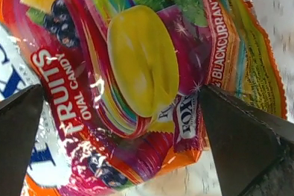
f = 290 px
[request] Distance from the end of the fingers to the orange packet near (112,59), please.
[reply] About 21 mm straight-line.
